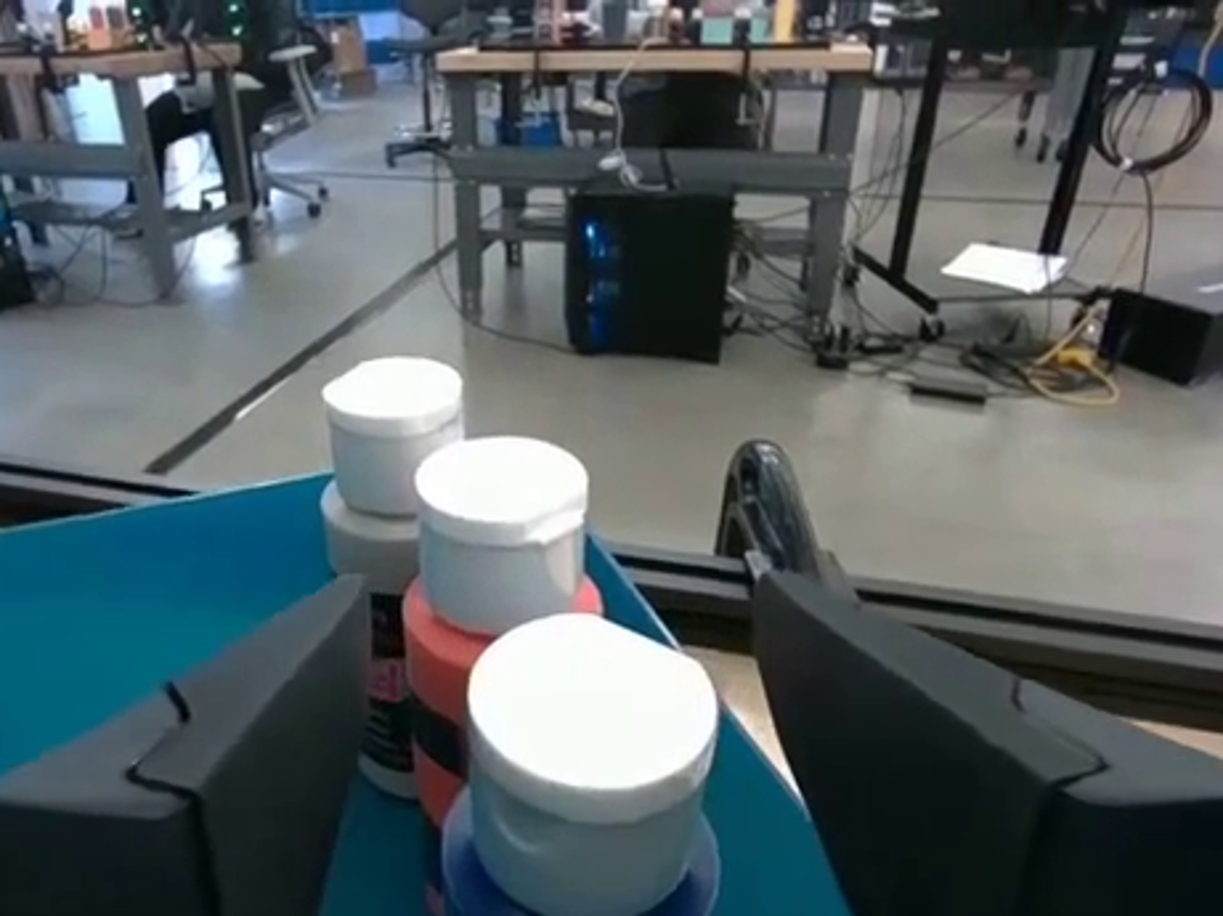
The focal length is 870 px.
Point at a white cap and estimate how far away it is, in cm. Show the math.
Pixel: (592, 704)
Opposite edges: (472, 672), (706, 772)
Size in pixels = √((706 - 472)² + (772 - 672)²) = 254 px
Actual size ≈ 2.7 cm
Distance = focal length · actual size / size in pixels = 870 · 2.7 / 254 = 9.2 cm
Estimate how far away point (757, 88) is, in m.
2.633
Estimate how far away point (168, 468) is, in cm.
207.0
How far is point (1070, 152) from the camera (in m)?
2.646
